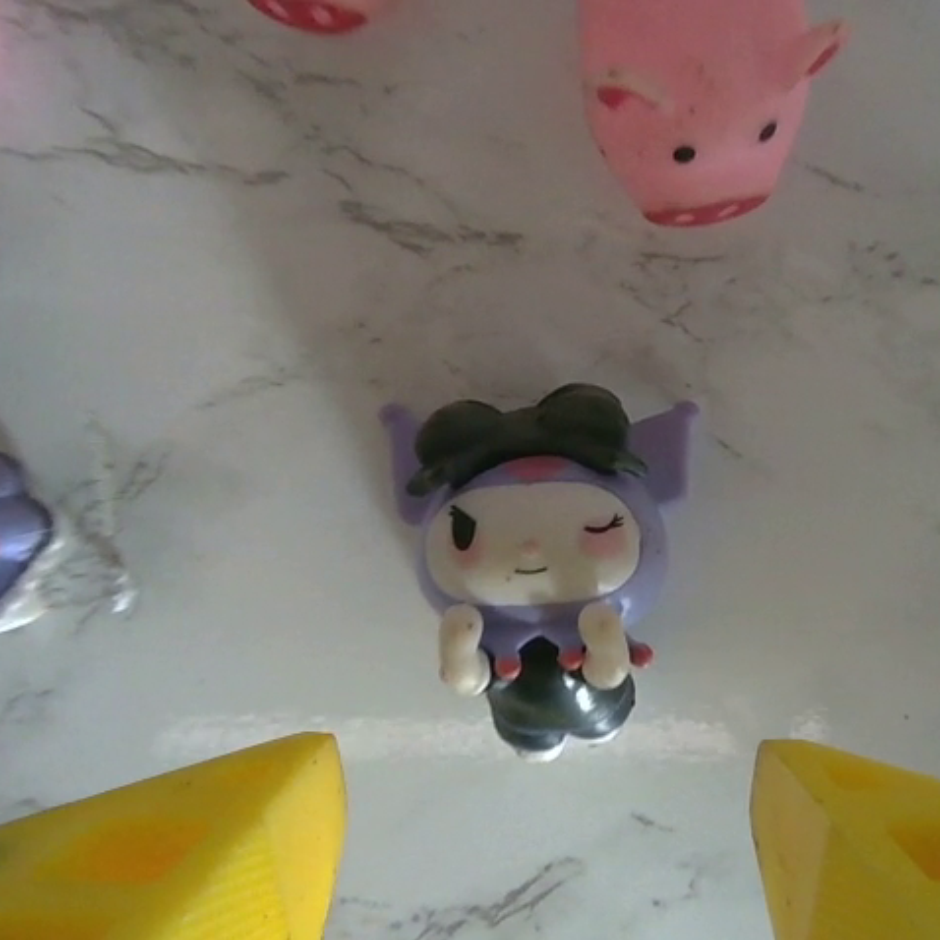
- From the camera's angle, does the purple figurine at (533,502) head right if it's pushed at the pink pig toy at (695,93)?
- Yes
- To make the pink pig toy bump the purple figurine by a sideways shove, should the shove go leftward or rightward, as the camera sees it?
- Leftward
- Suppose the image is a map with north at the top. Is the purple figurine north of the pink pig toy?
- No
